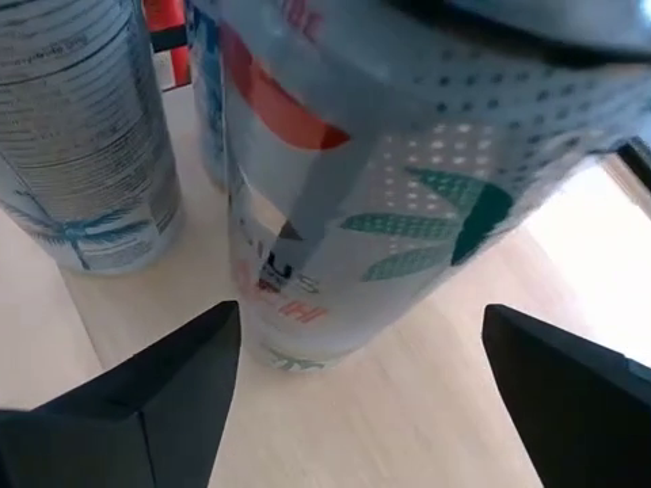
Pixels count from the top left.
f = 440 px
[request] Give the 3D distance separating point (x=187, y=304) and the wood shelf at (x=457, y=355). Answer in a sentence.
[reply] Point (x=187, y=304) and the wood shelf at (x=457, y=355) sit about 0.113 metres from each other.
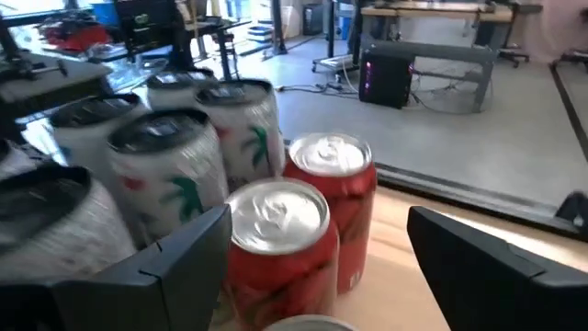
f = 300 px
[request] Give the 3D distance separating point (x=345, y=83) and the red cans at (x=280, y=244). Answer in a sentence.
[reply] Point (x=345, y=83) and the red cans at (x=280, y=244) sit about 3.599 metres from each other.
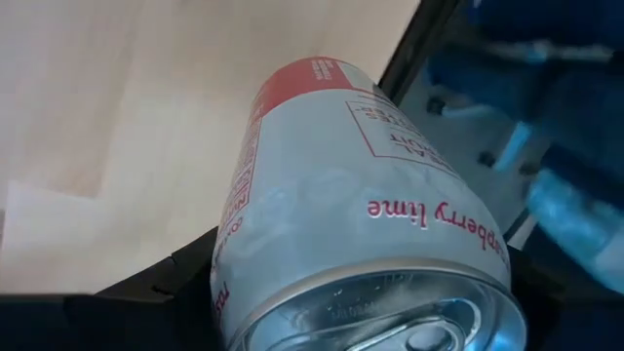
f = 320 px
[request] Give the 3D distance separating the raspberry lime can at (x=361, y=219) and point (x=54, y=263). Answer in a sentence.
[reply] The raspberry lime can at (x=361, y=219) and point (x=54, y=263) sit about 0.243 metres from each other.
